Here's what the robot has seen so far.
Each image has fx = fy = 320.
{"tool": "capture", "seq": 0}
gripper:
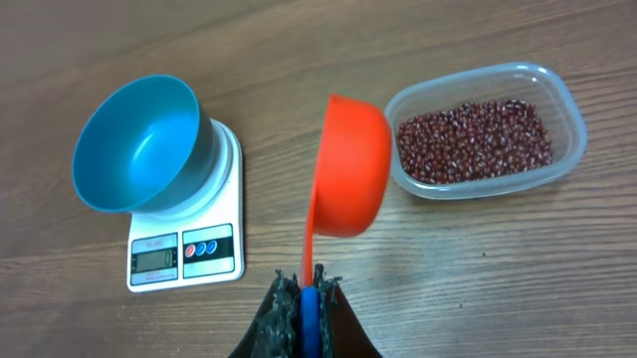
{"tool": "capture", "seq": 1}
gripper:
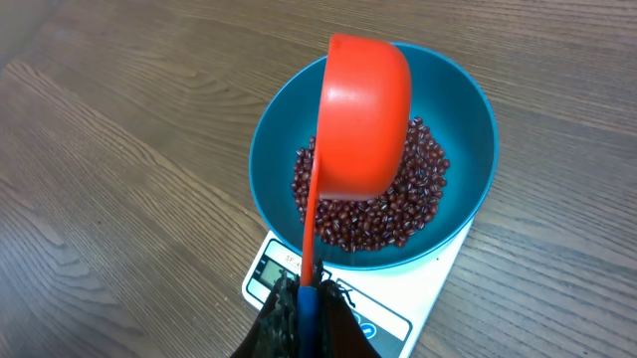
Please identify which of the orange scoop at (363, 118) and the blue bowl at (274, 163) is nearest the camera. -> orange scoop
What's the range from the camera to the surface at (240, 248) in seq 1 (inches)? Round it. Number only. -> 13
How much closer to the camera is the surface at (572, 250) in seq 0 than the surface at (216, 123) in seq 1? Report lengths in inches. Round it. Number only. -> 4
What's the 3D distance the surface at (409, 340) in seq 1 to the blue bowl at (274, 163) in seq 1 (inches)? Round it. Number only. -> 7
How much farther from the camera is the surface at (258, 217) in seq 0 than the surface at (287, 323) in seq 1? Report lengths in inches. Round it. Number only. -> 13
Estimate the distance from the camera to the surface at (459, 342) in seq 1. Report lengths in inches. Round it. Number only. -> 10
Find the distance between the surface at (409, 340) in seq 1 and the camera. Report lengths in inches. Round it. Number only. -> 9
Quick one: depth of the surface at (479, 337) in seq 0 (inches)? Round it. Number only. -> 11
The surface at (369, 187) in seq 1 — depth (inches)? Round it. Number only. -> 4
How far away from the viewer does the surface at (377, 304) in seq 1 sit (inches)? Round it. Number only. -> 10
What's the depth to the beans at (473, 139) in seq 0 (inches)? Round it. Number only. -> 12
